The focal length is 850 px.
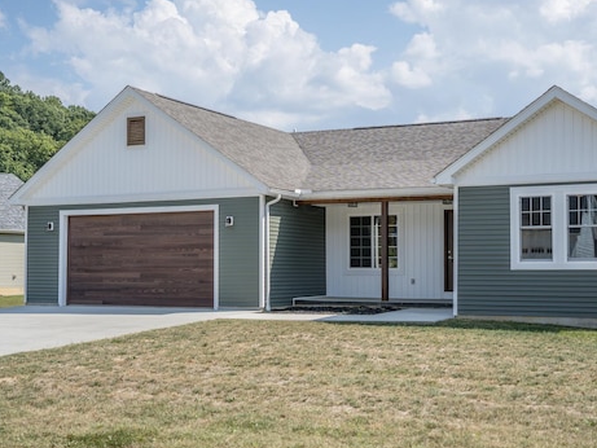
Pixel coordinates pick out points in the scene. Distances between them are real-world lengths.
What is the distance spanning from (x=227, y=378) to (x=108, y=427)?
8.26 feet

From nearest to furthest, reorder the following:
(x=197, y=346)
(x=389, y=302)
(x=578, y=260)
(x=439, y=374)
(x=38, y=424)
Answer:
(x=38, y=424), (x=439, y=374), (x=197, y=346), (x=578, y=260), (x=389, y=302)

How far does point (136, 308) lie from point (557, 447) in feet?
48.0

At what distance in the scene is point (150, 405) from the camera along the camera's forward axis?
881cm

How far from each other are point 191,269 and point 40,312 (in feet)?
11.6

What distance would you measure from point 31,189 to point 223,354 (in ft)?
39.0

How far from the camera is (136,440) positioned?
7292 mm

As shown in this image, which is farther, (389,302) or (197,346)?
(389,302)

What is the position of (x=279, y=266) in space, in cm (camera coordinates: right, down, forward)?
(-44, 97, 1958)

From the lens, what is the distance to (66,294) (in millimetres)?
21662

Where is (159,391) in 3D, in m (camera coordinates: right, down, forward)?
(-1.54, 1.87, 9.58)

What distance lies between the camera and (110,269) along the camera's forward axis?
21.0 metres

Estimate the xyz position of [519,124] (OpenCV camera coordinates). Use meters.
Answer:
(4.13, -1.85, 15.60)

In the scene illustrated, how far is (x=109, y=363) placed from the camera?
11461 mm

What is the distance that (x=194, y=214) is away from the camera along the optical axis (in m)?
19.8

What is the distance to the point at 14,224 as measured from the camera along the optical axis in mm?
34936

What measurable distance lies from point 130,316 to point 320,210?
18.8 ft

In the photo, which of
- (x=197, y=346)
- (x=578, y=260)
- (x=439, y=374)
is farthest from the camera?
(x=578, y=260)

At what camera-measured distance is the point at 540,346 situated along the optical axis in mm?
12262

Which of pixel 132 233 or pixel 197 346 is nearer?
pixel 197 346

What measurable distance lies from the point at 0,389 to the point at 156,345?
340cm

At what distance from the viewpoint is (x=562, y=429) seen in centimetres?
747

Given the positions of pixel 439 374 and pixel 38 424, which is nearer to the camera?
pixel 38 424
